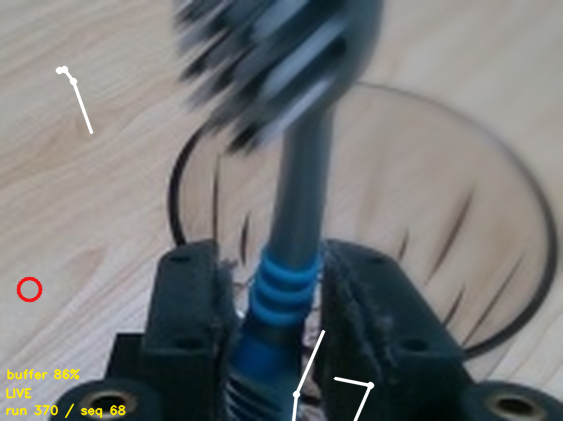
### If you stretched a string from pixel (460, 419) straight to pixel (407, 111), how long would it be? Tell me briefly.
Straight line: 0.106 m.

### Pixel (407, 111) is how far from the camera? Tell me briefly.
0.168 m.

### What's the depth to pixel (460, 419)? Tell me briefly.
Approximately 0.073 m.

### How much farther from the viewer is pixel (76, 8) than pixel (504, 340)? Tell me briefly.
It's 0.231 m farther away.

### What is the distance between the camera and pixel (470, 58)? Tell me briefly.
I'd estimate 0.358 m.

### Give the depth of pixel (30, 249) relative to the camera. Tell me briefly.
It's about 0.245 m away.

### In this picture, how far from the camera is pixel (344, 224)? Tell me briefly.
The depth is 0.193 m.

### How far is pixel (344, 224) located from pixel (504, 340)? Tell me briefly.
approx 0.076 m

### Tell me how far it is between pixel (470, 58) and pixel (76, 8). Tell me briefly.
About 0.202 m.

